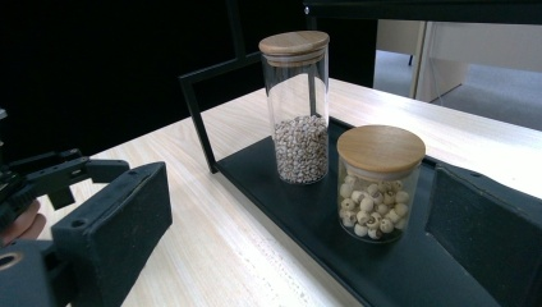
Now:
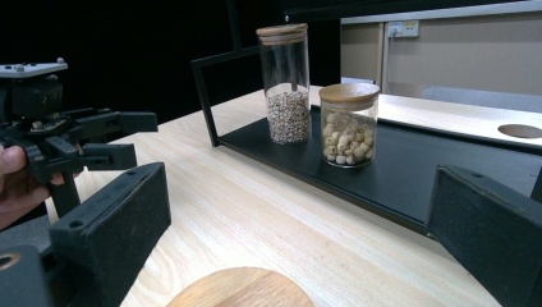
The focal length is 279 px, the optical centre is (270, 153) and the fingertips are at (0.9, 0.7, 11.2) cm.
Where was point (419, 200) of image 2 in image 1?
out of view
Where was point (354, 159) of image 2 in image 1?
[379, 234]
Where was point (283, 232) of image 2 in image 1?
out of view
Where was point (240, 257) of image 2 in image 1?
out of view
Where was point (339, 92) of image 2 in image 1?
[366, 154]
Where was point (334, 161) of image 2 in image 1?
[351, 230]
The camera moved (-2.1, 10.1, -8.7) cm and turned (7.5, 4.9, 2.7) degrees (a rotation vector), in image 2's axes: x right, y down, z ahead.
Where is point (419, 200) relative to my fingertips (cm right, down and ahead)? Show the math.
In image 1: out of view, so can't triangulate
Depth ≈ 28.5 cm
Right of the camera ≈ 15.4 cm
Down from the camera ≈ 4.8 cm
From the fingertips = (right, down, depth) − fingertips = (15.4, 4.8, 28.5) − (0.9, 0.7, 11.2) = (14.5, 4.1, 17.3) cm
Between the fingers? no
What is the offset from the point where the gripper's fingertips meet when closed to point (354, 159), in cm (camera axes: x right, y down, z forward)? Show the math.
In image 1: (379, 234)
Lens distortion: small
With the camera's turn undone = (379, 234) rotated by (-7.5, -4.9, -2.7) degrees = (361, 267)
Shift in y = 267 − 159 = 108 px
Pixels from centre = 267 − 153 = 114 px
Depth = (focal length × move down − pixels from centre × move ahead) ÷ shift = (279 × 10.1 − 114 × (-8.7)) ÷ 108 = (2817.9 − (-991.8)) ÷ 108 = 3809.7 ÷ 108 = 35.3 cm
Right of the camera = (x − centre x) × depth ÷ focal length = (354 − 270) × 35.3 ÷ 279 = 10.6 cm
Down from the camera = (y − centre y) × depth ÷ focal length = (159 − 153) × 35.3 ÷ 279 = 0.8 cm
From the fingertips = (right, down, depth) − fingertips = (10.6, 0.8, 35.3) − (0.9, 0.7, 11.2) = (9.7, 0.1, 24.1) cm
Between the fingers? no
